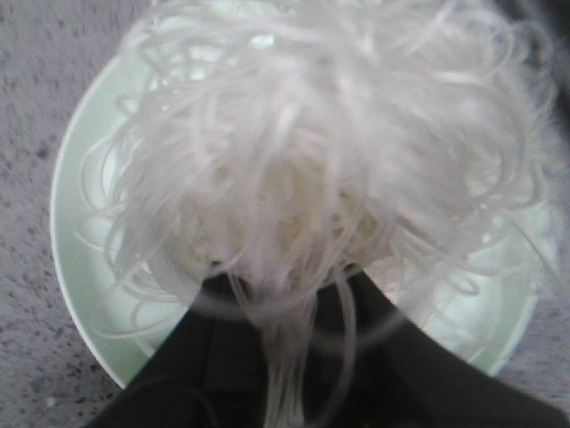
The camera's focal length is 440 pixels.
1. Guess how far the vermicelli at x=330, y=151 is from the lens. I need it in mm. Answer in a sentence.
From the viewpoint of this photo, the vermicelli at x=330, y=151 is 135mm away.
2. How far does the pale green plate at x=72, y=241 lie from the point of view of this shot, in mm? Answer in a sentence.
The estimated depth of the pale green plate at x=72, y=241 from the camera is 158mm.
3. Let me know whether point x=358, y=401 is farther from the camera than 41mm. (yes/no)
yes
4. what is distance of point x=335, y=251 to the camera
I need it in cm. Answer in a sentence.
The distance between the lens and point x=335, y=251 is 11.8cm.
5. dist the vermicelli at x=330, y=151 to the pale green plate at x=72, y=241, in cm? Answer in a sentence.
The segment joining the vermicelli at x=330, y=151 and the pale green plate at x=72, y=241 has a length of 9.8cm.
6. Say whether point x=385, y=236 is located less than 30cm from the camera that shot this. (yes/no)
yes
